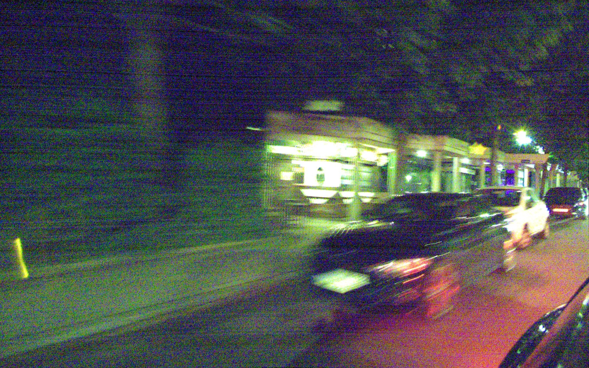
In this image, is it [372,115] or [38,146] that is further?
[372,115]

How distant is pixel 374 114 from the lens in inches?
380

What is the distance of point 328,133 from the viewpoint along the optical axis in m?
9.53

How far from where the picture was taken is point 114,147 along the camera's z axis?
5.07m

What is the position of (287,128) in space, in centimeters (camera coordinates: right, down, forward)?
(-11, -155, 933)

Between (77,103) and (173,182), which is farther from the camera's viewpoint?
(173,182)

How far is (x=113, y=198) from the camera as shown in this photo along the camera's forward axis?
524 centimetres

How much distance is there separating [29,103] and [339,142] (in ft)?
29.9

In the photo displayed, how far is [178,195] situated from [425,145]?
36.9 ft

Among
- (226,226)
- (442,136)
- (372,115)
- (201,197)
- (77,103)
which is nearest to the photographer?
(77,103)

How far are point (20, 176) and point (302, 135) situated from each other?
706cm

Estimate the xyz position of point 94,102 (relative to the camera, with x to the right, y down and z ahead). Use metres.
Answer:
(-3.23, -1.23, 5.03)

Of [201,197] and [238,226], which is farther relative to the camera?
[238,226]

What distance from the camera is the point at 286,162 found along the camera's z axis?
1209cm

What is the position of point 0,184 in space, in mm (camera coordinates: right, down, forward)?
(-4593, 66, 4818)

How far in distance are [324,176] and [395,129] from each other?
380cm

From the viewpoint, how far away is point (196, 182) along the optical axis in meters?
6.11

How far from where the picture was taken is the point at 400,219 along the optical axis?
5.98 meters

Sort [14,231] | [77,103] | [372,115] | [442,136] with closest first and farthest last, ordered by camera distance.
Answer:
1. [14,231]
2. [77,103]
3. [372,115]
4. [442,136]

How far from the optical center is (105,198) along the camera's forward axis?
200 inches

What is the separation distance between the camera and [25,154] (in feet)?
16.5

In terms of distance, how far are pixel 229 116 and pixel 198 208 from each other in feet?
15.7

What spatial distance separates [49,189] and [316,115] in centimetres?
678
